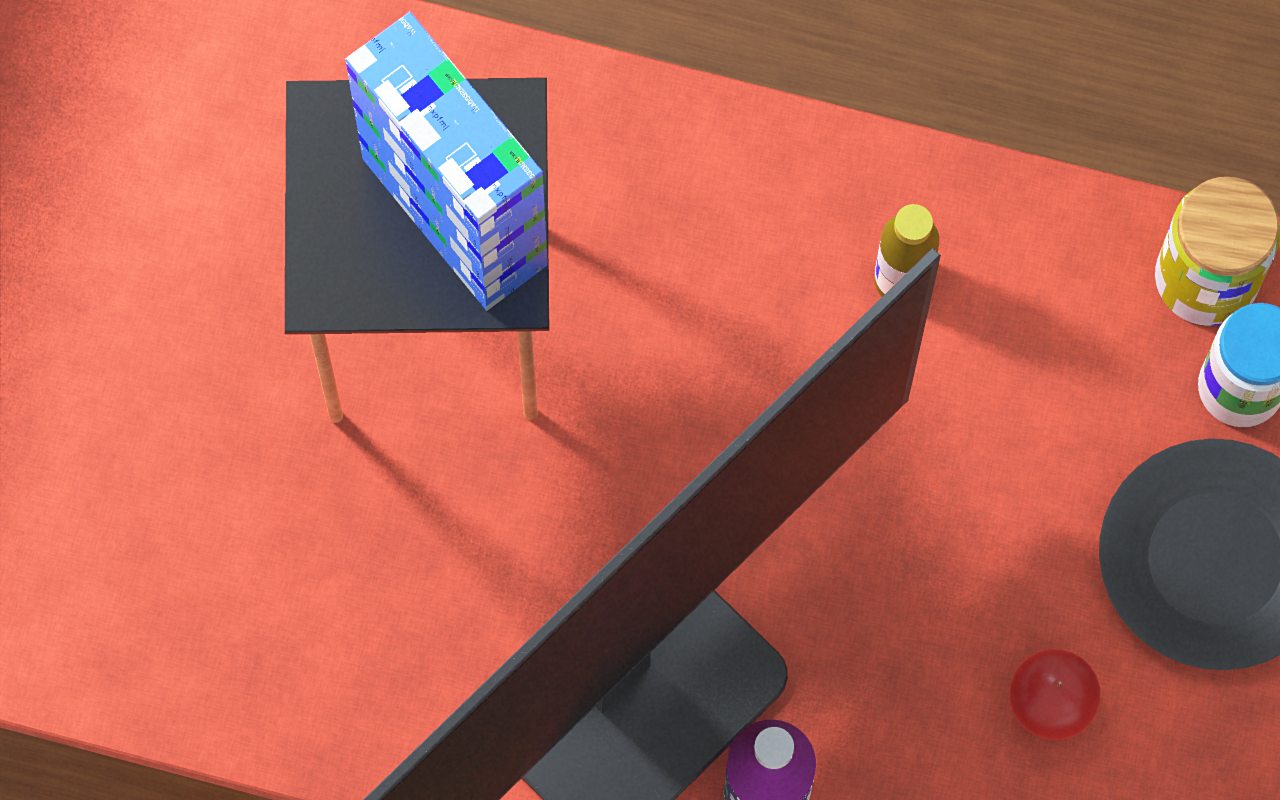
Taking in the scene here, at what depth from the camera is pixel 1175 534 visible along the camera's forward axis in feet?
12.003

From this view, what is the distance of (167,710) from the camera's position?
3.619 m

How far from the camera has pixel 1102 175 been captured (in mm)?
3748

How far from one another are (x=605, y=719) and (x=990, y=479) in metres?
0.376

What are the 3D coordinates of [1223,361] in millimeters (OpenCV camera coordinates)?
(467, -31, 3578)

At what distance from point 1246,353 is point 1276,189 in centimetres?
108.0

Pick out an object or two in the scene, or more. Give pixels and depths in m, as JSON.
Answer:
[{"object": "monitor", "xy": [658, 611], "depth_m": 3.393}, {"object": "plate", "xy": [1198, 553], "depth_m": 3.654}]

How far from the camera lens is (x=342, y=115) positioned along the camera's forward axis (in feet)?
11.262

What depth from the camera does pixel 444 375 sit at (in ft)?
12.132

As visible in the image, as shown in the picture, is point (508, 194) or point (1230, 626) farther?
point (1230, 626)

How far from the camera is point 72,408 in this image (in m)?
3.689

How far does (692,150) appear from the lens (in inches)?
147.73

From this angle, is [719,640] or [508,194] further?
[719,640]

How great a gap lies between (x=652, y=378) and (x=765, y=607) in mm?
215

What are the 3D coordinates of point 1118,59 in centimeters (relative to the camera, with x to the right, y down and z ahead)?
(49.9, -35.5, 465.6)

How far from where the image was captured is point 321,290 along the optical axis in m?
3.394

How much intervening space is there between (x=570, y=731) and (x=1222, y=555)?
55.3 cm
